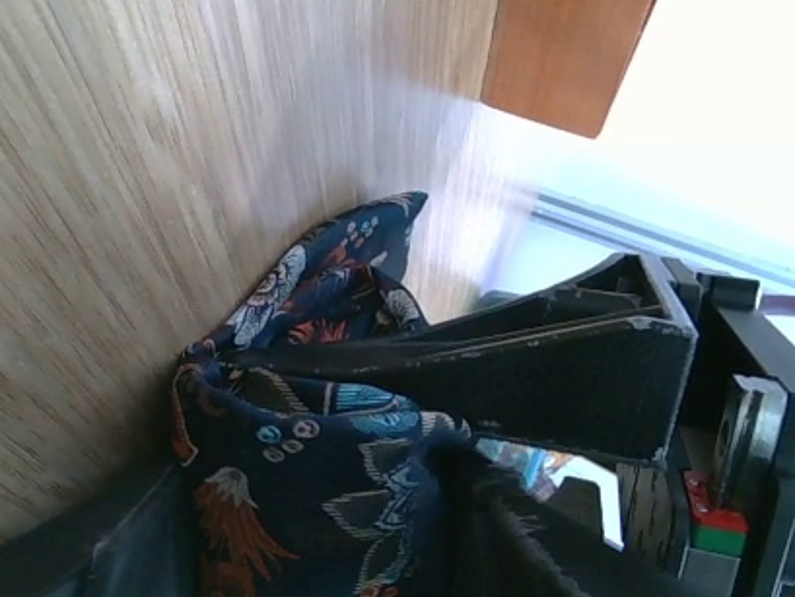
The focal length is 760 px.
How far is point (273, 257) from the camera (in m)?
0.155
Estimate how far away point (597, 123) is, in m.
0.282
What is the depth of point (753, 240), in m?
0.799
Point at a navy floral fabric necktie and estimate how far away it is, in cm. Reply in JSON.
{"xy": [313, 485], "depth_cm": 11.0}
